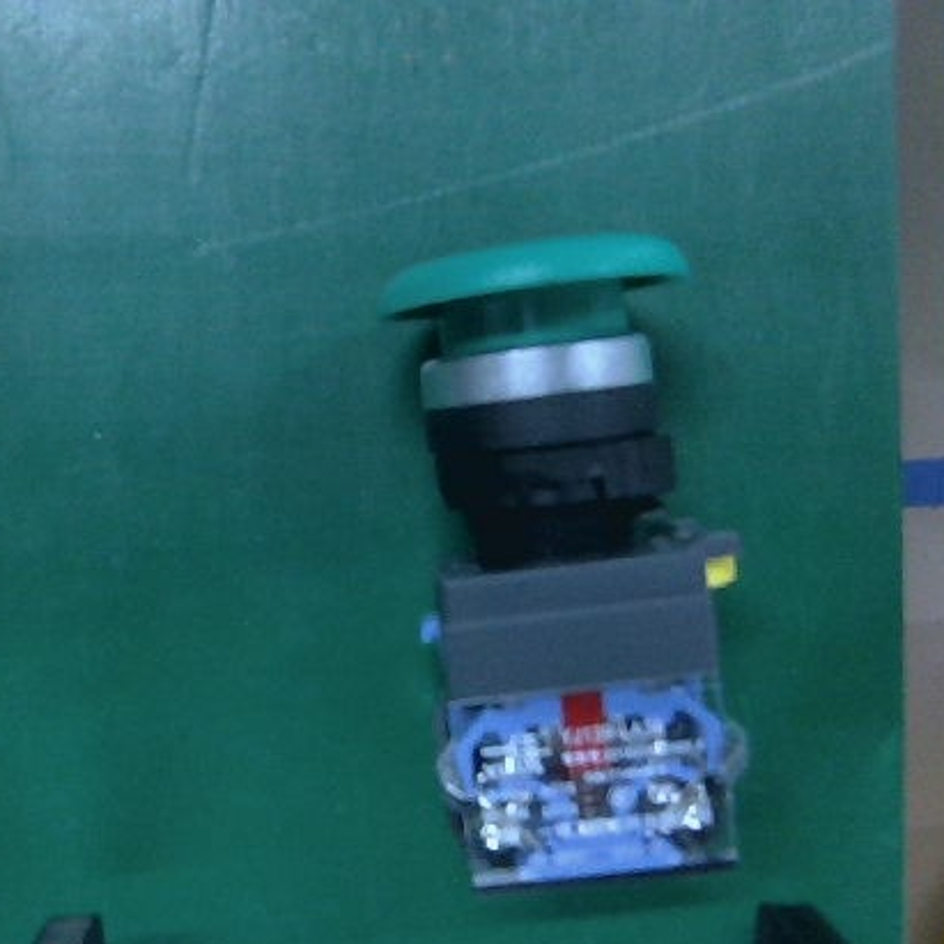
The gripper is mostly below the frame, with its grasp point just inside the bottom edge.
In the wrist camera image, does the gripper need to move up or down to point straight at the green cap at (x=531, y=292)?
Aiming the end effector at the green cap at (x=531, y=292) requires, in the camera image, a move up.
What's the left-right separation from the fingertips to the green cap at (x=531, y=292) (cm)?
Laterally, the green cap at (x=531, y=292) lies away from the gripper tips by 1.1 centimetres right.
